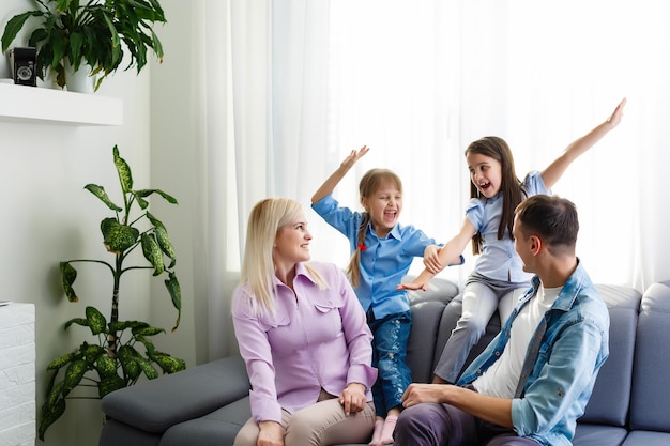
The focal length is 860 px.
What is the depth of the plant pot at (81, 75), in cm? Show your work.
Endpoints: (84, 61), (84, 93)
True span ≈ 13.1 cm
Span in the image = 93 − 61 = 32 px
Distance from the camera = focal length × true span / span in the image = 860 × 13.1 / 32 = 352.1 cm
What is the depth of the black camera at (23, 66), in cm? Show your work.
Endpoints: (24, 47), (24, 85)
True span ≈ 14.8 cm
Span in the image = 85 − 47 = 38 px
Distance from the camera = focal length × true span / span in the image = 860 × 14.8 / 38 = 334.9 cm
